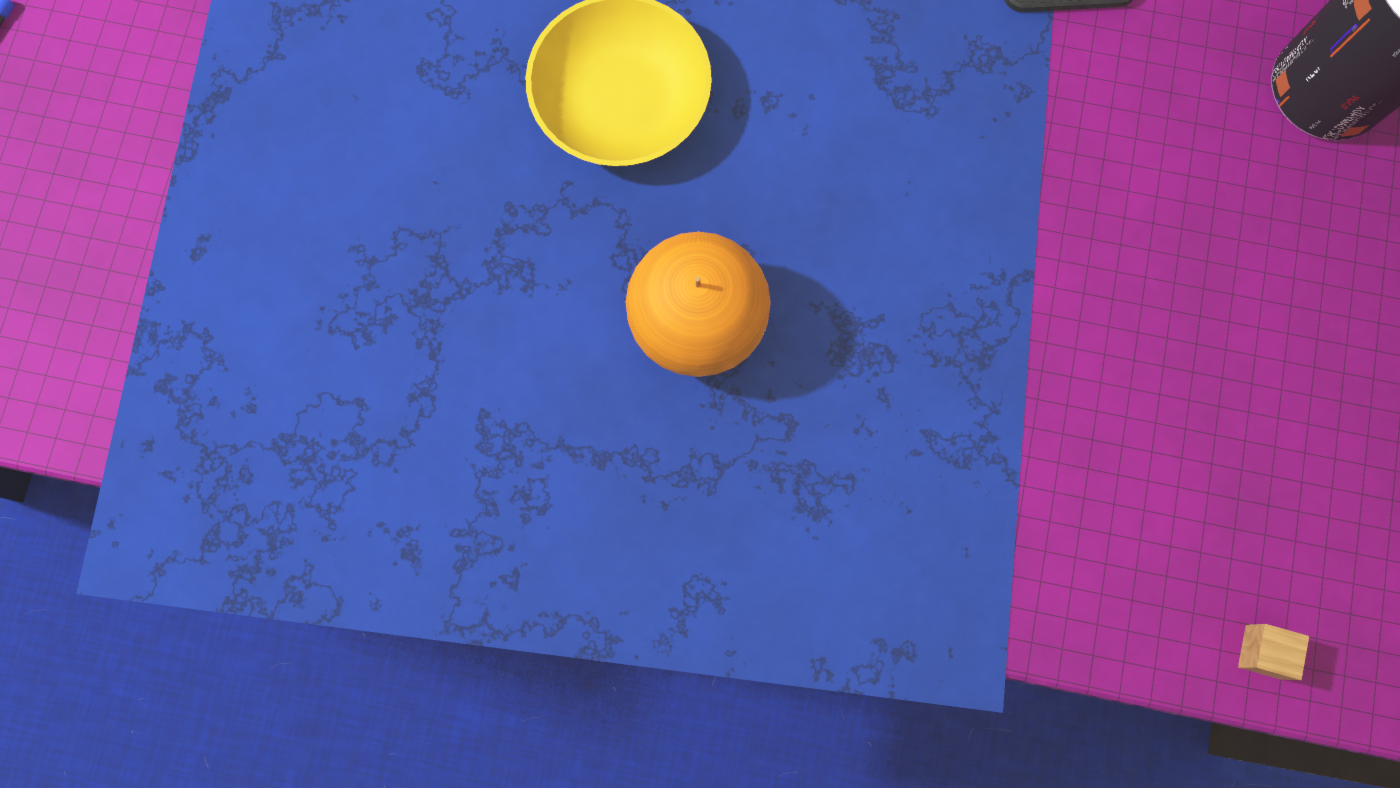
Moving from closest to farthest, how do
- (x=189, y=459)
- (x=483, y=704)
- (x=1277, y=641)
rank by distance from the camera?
(x=1277, y=641) < (x=189, y=459) < (x=483, y=704)

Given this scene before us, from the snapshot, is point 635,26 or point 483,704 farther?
point 483,704

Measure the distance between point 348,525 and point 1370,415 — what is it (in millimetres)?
546

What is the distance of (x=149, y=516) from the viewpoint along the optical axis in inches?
25.71

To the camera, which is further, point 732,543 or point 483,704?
point 483,704

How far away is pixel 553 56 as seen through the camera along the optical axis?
0.692m

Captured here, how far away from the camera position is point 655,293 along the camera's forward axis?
0.612 metres

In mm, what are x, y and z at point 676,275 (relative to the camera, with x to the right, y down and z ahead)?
(-12, -58, 610)

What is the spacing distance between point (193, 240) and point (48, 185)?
9.0cm

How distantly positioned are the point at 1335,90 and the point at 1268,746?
30.49 inches

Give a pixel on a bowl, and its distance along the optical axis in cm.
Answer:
(618, 80), 70.0 cm

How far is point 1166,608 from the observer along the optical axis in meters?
0.642

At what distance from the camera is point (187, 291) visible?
67.9cm

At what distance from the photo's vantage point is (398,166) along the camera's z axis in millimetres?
694

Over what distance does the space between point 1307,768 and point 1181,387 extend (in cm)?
63.4

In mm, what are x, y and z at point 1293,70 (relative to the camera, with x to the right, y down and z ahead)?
(322, -176, 673)

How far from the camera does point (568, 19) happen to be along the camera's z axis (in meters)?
0.689

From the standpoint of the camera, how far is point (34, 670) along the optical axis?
1.356 m
